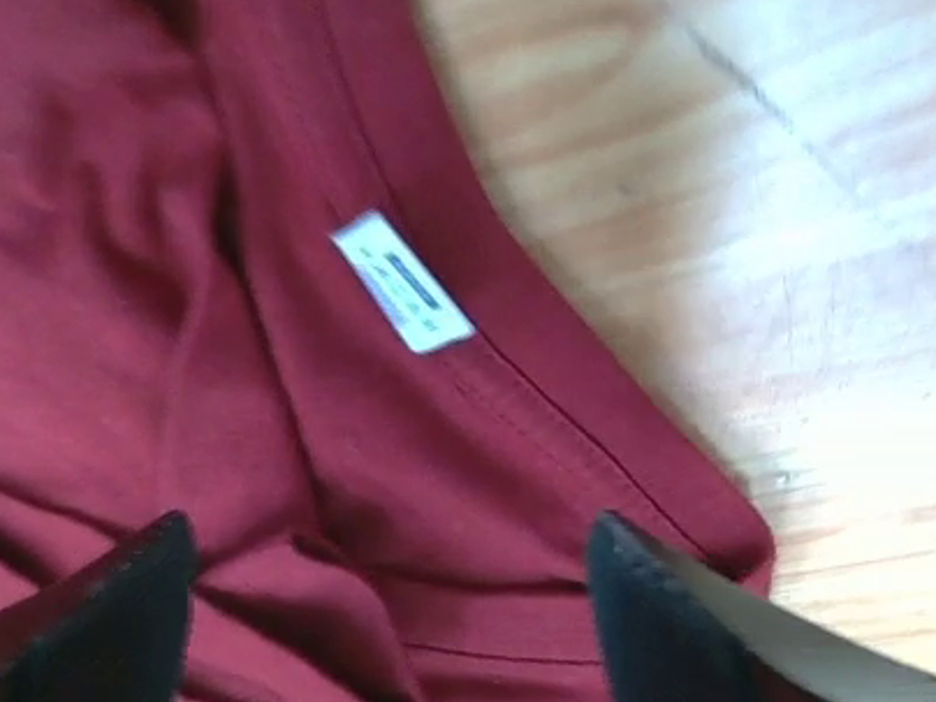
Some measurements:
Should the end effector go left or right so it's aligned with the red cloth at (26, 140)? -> Left
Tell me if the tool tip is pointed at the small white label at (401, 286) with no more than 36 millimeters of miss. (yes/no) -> Yes
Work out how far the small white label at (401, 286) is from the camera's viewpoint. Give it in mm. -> 159 millimeters
